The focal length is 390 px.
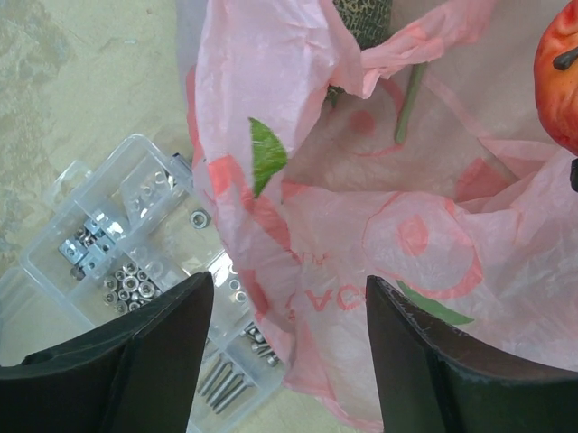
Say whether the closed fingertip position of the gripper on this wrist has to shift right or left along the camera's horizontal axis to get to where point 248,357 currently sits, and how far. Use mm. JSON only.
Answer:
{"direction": "left", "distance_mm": 31}

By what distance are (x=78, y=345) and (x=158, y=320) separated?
0.75 inches

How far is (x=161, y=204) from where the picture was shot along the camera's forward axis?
30.1 centimetres

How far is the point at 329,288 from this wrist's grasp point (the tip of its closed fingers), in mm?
81

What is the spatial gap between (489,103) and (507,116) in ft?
0.052

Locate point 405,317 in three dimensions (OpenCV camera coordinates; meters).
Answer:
(0.031, 0.026, 0.099)

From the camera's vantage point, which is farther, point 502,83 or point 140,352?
point 502,83

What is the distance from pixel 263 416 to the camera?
1.044ft

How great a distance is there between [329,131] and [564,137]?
189mm

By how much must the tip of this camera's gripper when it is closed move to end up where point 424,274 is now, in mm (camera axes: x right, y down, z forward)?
(83, 10, 82)

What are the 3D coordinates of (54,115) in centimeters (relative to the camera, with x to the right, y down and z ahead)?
(-18.4, -8.0, 31.4)

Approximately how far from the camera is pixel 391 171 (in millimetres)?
286

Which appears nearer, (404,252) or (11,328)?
(404,252)

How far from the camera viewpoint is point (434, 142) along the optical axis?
11.03 inches

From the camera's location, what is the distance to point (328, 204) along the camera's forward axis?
0.248 m

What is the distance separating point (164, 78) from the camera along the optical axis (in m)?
0.300

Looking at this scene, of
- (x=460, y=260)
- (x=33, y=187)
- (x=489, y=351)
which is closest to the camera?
(x=489, y=351)

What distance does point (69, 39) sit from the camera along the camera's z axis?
306 millimetres

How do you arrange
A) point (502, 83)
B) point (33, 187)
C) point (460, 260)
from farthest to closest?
point (33, 187), point (502, 83), point (460, 260)

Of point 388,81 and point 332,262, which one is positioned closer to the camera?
point 332,262

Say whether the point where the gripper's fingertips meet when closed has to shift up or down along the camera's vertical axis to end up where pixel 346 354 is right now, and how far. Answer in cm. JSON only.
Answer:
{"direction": "down", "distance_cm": 4.8}

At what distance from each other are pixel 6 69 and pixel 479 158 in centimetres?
37.0

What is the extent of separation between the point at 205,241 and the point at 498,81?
0.816 feet

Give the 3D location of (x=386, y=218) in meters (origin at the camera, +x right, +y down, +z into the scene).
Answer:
(0.061, 0.001, 0.240)

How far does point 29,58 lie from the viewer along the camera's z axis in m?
0.311

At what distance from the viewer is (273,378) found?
12.24 inches

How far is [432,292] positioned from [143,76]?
0.854 ft
